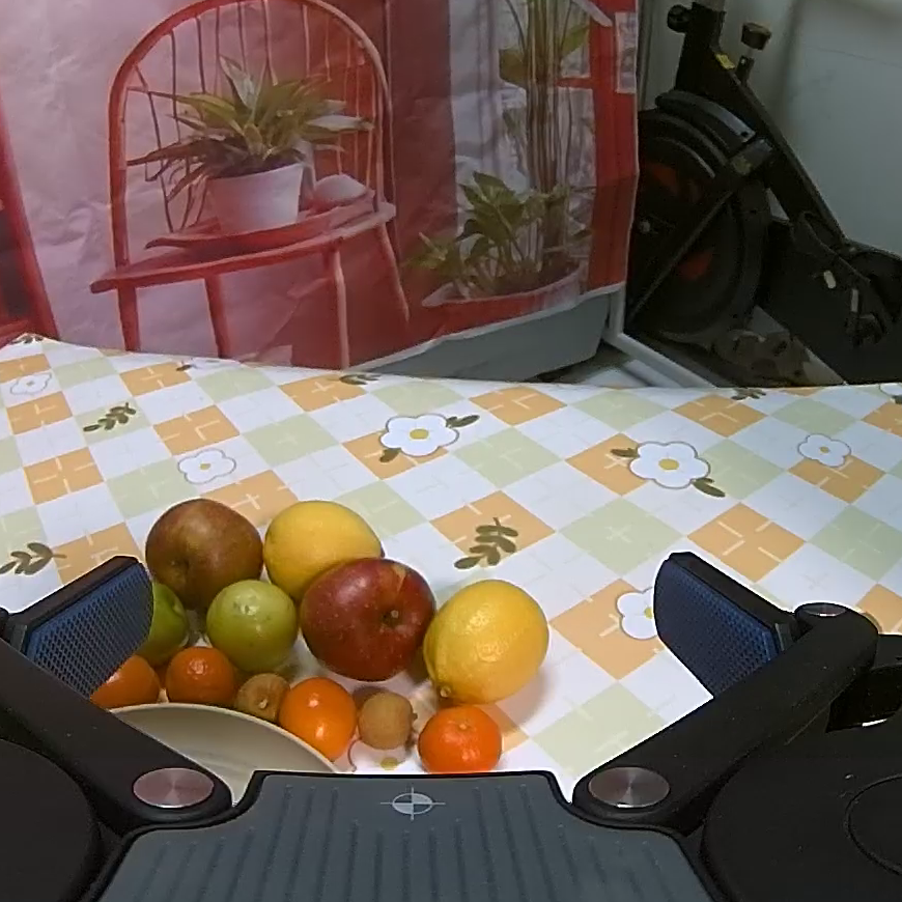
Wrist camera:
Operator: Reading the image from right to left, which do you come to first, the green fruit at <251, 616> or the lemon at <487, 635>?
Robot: The lemon.
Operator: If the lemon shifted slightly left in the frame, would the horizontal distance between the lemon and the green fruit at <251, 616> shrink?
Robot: Yes.
